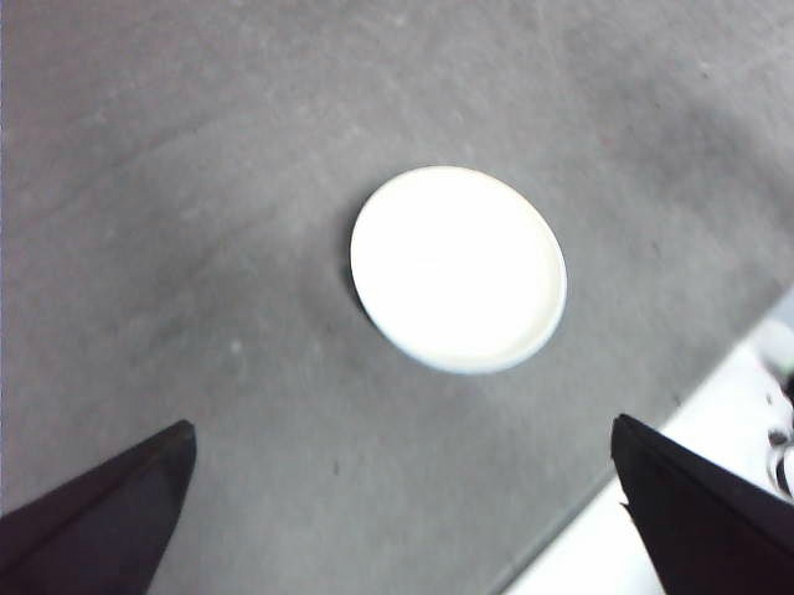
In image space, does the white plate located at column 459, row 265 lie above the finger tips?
yes
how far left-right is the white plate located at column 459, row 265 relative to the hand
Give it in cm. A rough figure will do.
5cm right
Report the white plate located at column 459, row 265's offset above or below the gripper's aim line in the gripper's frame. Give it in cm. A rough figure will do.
9cm down
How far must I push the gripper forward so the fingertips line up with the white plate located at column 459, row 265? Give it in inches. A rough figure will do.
16in
